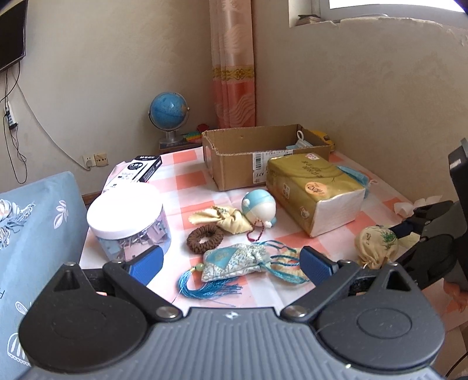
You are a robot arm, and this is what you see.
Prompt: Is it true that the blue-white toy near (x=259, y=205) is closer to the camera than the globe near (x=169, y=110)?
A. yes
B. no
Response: A. yes

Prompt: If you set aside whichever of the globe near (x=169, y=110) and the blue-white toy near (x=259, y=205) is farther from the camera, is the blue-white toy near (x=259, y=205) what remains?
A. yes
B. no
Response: A. yes

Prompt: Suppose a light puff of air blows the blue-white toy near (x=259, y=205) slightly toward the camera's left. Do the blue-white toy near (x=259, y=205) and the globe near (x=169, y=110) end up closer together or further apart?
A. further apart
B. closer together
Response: B. closer together

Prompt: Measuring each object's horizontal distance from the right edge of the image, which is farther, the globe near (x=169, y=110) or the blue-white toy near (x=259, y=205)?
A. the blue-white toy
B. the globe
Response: B. the globe

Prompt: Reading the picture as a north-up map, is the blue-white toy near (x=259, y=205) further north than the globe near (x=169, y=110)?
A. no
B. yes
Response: A. no

